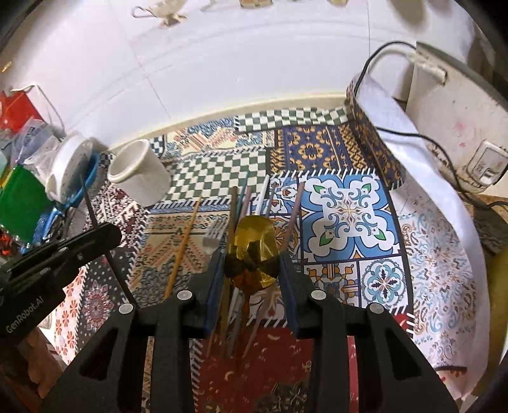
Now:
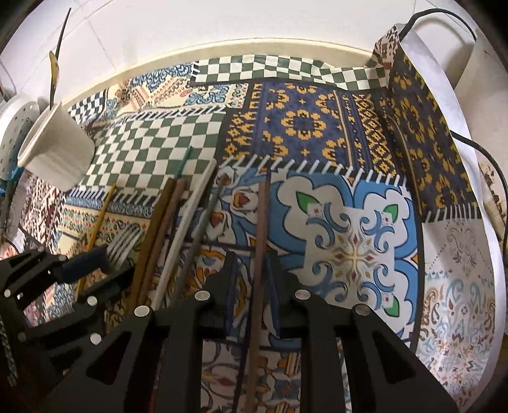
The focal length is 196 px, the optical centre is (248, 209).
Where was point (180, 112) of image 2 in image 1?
[235, 151]
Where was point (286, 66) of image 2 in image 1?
[295, 115]
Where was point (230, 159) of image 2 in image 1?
[275, 175]
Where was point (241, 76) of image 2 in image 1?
[268, 126]
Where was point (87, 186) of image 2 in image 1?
[173, 200]
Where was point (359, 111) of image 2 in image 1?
[342, 136]
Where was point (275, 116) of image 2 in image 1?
[294, 149]
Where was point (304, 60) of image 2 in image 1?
[304, 109]
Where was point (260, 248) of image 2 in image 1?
[300, 212]
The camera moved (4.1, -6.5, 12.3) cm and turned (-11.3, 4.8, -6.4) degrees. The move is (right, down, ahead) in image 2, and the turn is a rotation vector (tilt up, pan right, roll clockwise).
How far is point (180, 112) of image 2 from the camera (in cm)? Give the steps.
In image 1: (235, 151)
Lens distortion: too large to triangulate
Depth ≈ 19.1 cm
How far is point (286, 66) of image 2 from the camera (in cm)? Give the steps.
In image 1: (295, 115)
Lens distortion: too large to triangulate
Depth ≈ 19.2 cm
